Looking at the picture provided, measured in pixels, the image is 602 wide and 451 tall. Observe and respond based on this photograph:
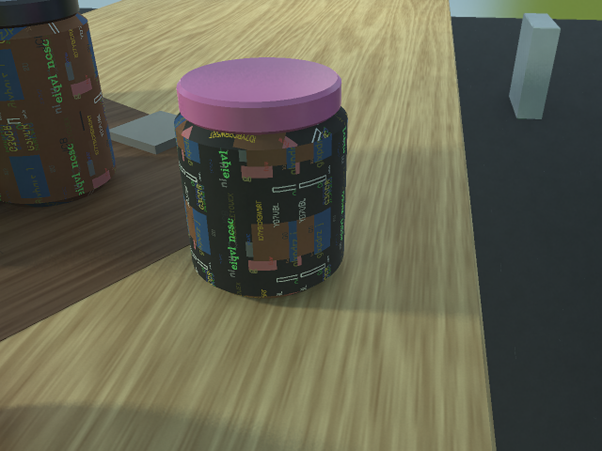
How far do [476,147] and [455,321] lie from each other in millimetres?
2004

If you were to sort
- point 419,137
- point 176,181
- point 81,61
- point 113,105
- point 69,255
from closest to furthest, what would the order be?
point 69,255
point 81,61
point 176,181
point 419,137
point 113,105

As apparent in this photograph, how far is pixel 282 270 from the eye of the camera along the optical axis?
0.921 ft

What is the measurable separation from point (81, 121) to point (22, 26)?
0.066 m

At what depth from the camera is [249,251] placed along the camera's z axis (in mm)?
274

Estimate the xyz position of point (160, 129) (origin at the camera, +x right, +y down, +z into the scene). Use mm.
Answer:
(-122, -84, 490)

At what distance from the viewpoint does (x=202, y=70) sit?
0.936ft

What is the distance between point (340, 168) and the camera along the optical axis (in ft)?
0.916

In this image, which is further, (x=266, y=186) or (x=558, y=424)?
(x=558, y=424)

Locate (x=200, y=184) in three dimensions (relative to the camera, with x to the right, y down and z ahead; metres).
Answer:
(-0.047, -0.019, 0.267)

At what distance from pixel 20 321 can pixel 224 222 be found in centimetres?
11.5

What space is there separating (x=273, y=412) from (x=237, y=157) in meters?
0.109

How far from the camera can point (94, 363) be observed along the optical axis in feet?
0.843

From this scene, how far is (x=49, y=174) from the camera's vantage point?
37.0 centimetres

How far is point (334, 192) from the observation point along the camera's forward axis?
279 millimetres

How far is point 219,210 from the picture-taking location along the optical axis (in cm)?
26.7

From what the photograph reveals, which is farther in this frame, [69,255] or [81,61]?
[81,61]
